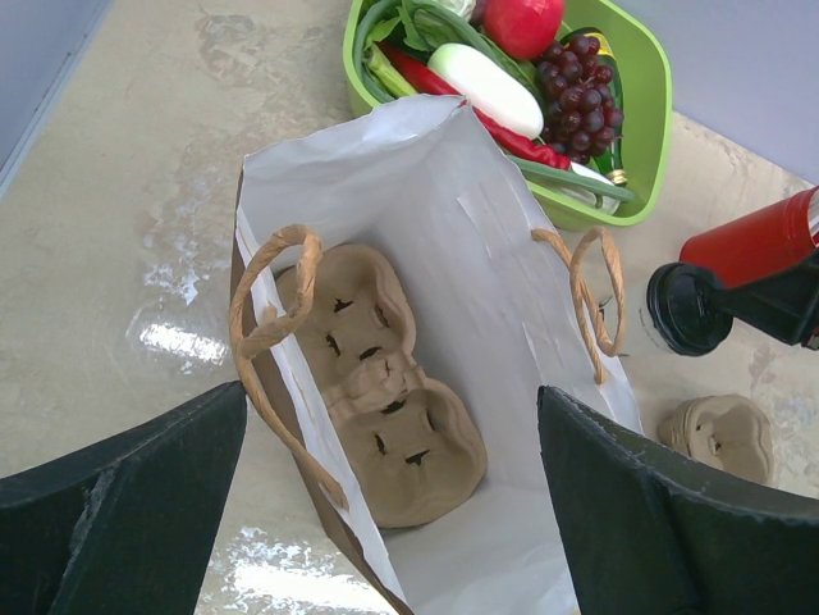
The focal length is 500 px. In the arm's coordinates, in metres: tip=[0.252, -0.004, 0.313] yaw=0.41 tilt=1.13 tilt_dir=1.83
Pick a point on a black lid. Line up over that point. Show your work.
Black lid: at (681, 287)
Going straight down, the gripper lands at: (292, 429)
Offset right in the picture ~ 0.320 m
Offset up in the picture ~ 0.124 m
Picture right, in the arm's axes = (cos(yaw), sin(yaw)) = (cos(0.41), sin(0.41)) = (0.917, 0.399)
Picture up, in the arm's axes = (-sin(yaw), cos(yaw)) = (-0.399, 0.917)
Move = offset right * picture right + offset up * picture up = 0.320 * (0.917, 0.399) + 0.124 * (-0.399, 0.917) = (0.244, 0.241) m
Goal = tip + move = (0.252, -0.004) + (0.244, 0.241) = (0.496, 0.237) m
Length of the move = sqrt(0.244**2 + 0.241**2) = 0.343 m
Lined up before the move (within 0.02 m)? 0.343 >= 0.02, so no
